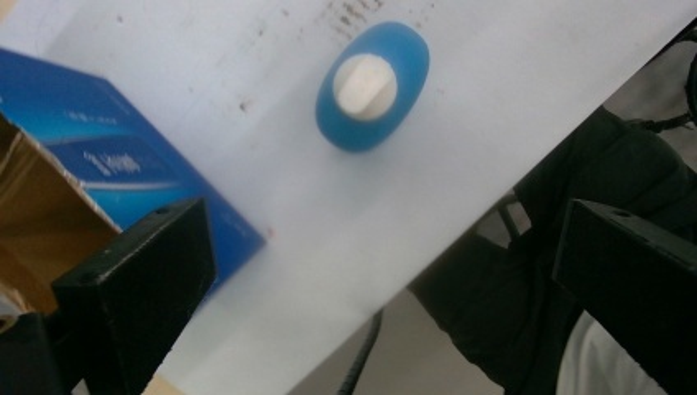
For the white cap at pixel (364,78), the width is 0.032 m.
